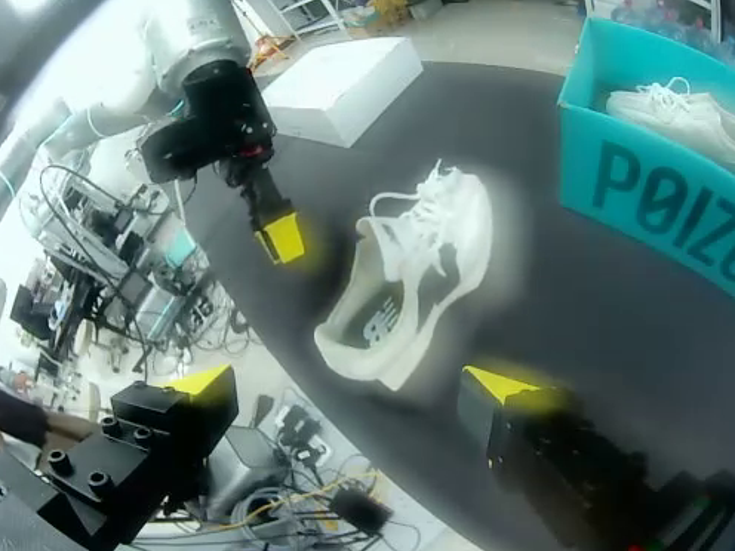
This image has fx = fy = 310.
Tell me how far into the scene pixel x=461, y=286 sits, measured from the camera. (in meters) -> 0.341 meters
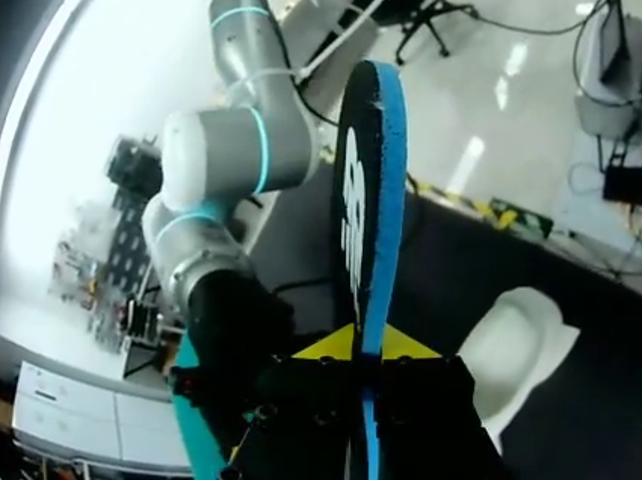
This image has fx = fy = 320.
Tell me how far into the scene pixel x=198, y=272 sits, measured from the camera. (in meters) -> 0.269 meters
